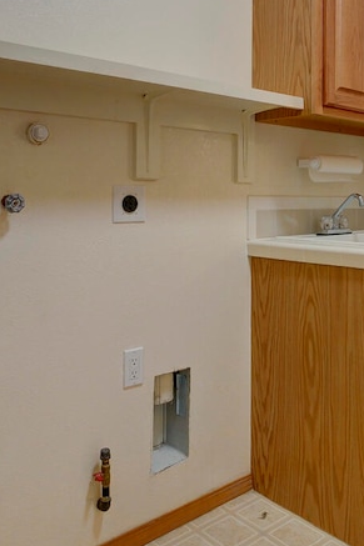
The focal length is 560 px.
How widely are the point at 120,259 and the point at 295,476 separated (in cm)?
95

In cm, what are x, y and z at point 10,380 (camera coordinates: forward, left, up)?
(153, 44, -27)

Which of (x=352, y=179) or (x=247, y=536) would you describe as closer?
(x=247, y=536)

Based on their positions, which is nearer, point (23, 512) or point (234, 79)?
point (23, 512)

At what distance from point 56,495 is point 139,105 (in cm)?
113

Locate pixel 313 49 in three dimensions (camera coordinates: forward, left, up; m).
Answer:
(1.72, -0.42, 0.72)

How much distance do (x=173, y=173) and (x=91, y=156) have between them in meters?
0.29

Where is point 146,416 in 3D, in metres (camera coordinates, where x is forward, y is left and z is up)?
(1.81, 0.10, -0.44)

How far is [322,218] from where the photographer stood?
2255 millimetres

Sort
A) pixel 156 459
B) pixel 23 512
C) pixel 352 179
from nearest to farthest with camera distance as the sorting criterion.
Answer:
pixel 23 512, pixel 156 459, pixel 352 179

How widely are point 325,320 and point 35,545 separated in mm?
1030

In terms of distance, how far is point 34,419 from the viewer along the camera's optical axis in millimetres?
1580

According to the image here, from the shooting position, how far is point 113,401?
5.67ft

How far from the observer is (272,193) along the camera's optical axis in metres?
2.08

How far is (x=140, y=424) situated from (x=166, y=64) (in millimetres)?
1127

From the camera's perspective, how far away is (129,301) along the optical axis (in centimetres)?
173

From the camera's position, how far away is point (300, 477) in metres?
1.90

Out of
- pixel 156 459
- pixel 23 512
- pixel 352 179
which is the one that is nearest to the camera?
pixel 23 512

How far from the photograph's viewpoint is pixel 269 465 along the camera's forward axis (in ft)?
6.66

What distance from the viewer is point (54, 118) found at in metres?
1.53

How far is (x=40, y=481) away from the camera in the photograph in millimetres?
1605

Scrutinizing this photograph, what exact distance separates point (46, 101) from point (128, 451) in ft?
3.45
